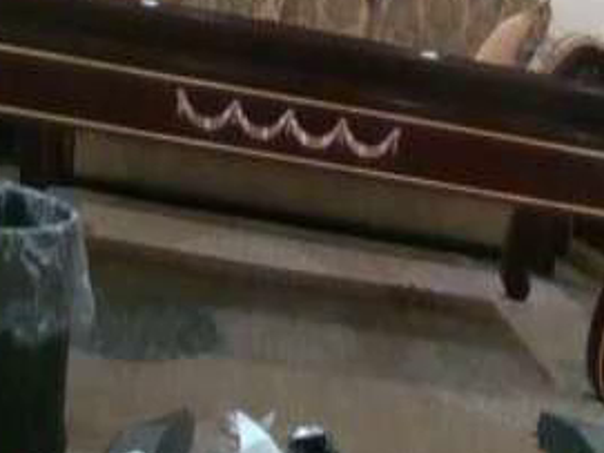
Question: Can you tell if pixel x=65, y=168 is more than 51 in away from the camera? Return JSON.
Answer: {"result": true}

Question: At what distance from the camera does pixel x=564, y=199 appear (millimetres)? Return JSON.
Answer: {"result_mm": 1449}

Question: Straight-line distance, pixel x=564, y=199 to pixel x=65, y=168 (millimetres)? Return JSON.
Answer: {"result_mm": 1730}

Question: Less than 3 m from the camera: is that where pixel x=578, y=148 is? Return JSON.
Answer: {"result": true}

